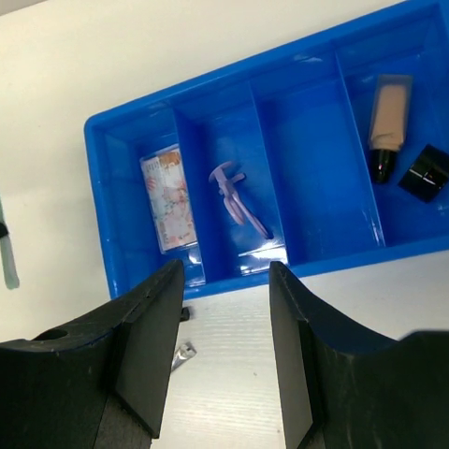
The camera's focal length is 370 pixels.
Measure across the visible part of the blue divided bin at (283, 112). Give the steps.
True size ≈ 19.4 cm
Edges: (275, 49), (318, 272)
Size in pixels = √((318 - 275)² + (272 - 49)²) = 227 px
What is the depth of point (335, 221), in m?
0.372
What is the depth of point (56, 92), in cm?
48.9
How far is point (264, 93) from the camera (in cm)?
37.5
